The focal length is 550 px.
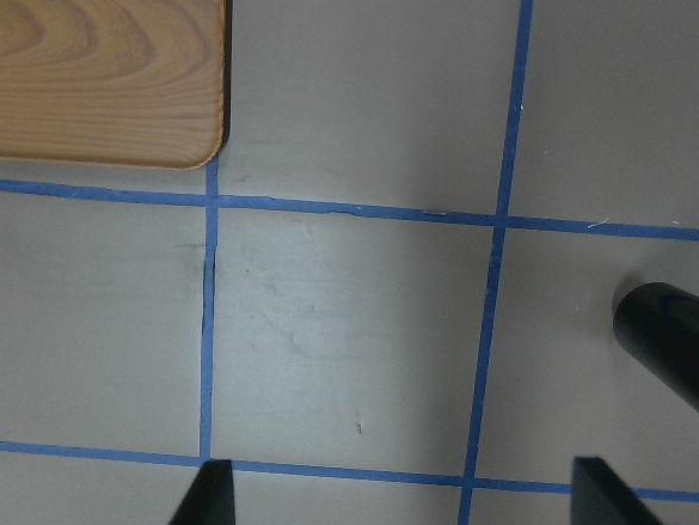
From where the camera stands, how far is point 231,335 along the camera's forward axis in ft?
1.575

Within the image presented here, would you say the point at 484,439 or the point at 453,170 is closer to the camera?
the point at 453,170

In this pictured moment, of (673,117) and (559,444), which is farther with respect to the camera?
(559,444)

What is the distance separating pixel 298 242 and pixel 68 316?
21.0cm

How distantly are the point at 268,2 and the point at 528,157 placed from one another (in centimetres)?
23.9

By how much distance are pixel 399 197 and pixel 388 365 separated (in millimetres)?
145

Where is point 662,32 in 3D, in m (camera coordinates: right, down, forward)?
(0.244, -0.179, 0.428)

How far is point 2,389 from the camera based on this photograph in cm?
49.4

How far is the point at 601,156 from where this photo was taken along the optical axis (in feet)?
1.462

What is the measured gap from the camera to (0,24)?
438 millimetres

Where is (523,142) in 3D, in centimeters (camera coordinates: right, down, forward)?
(14.1, -9.7, 44.6)

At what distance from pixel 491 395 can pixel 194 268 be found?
28.0 centimetres

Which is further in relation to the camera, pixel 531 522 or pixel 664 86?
pixel 531 522

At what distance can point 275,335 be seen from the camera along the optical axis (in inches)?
18.86

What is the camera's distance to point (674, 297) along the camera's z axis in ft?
1.346

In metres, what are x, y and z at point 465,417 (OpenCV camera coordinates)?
(0.103, 0.138, 0.488)

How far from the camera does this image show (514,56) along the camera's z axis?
17.10 inches

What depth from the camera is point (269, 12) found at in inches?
17.09

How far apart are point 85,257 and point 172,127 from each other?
0.135 meters

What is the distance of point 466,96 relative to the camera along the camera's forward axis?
44.1 centimetres

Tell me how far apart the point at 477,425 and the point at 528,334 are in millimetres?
94
